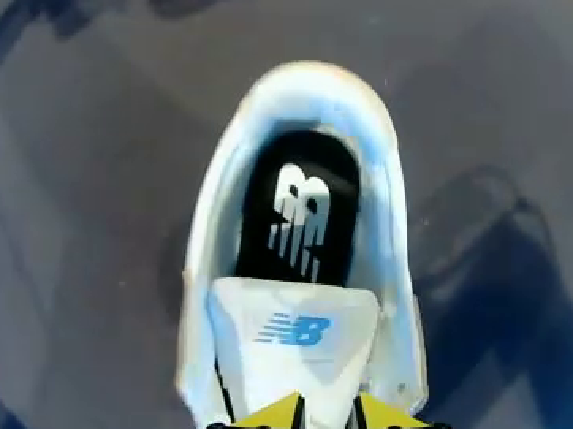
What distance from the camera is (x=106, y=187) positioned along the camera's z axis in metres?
0.216

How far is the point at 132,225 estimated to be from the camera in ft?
0.703

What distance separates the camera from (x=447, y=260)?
20.8 centimetres

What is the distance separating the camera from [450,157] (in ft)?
0.697

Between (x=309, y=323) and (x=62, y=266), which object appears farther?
(x=62, y=266)

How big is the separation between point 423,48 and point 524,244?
0.558ft

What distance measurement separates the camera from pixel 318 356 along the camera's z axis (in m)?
0.112

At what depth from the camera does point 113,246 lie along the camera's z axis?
21.4cm

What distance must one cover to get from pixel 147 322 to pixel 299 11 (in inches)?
9.80

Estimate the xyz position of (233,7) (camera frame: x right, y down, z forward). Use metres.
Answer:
(-0.046, -0.163, 0.223)

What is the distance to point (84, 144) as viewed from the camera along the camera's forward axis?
0.219 meters

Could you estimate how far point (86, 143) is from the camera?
0.719 ft

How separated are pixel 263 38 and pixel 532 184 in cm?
23.1

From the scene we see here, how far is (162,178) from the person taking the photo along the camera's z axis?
21.6cm

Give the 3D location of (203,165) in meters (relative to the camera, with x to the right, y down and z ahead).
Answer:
(-0.055, -0.033, 0.215)

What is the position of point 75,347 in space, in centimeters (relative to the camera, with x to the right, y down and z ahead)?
(-17.1, 9.4, 21.0)

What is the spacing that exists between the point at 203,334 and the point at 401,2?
0.271 metres

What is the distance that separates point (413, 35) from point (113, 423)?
38.5 centimetres

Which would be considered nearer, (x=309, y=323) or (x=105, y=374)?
(x=309, y=323)

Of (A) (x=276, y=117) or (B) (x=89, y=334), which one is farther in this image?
(B) (x=89, y=334)
